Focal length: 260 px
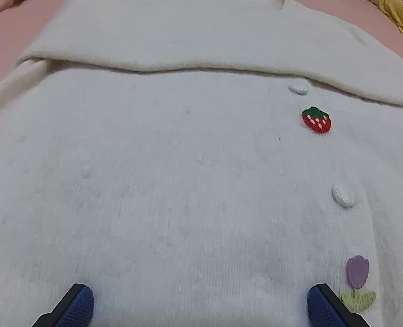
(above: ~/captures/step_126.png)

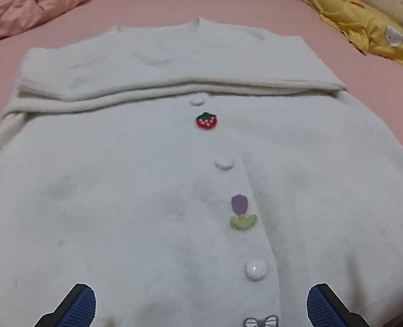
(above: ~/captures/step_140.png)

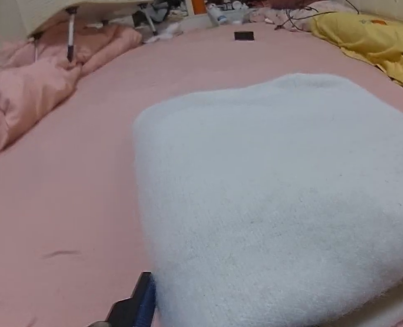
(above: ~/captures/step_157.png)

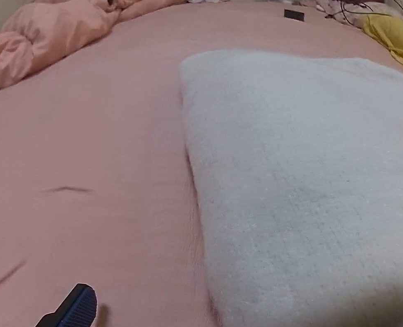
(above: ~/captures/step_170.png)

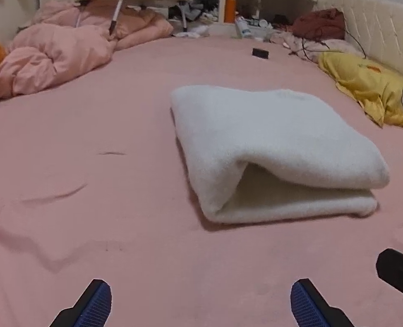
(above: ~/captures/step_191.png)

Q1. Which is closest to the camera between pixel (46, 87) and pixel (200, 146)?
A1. Pixel (200, 146)

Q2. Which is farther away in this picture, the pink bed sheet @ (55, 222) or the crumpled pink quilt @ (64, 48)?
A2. The crumpled pink quilt

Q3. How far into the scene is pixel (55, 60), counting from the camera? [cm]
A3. 60.5cm

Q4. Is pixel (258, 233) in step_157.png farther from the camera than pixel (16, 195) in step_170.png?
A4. No

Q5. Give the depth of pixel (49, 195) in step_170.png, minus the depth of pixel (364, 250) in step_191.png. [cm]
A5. -4.3cm

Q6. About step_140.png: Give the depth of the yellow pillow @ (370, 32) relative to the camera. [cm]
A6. 54.2cm

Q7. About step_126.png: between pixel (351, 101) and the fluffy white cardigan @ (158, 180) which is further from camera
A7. Pixel (351, 101)

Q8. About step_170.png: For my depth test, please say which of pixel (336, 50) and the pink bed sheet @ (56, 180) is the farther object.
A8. Pixel (336, 50)

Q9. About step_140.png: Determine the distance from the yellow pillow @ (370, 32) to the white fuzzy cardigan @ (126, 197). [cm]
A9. 77.0cm

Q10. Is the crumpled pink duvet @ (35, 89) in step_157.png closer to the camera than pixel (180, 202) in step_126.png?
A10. No

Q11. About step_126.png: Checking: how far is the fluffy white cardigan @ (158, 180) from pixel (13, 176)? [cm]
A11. 8.0cm

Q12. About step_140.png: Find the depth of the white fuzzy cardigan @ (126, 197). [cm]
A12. 18.1cm

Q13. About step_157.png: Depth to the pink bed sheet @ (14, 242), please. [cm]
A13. 21.3cm

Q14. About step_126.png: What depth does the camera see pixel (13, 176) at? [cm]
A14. 10.9cm

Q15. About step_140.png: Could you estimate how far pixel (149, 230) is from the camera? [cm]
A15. 16.6cm

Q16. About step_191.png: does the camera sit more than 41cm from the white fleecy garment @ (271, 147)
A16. No

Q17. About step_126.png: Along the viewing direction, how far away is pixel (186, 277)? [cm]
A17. 8.9cm

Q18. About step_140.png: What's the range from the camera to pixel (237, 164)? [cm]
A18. 20.6cm

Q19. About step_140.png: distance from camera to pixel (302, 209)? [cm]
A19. 19.0cm

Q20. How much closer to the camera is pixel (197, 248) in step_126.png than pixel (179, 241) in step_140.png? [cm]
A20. 6.7cm

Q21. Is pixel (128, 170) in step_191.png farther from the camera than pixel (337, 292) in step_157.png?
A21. Yes

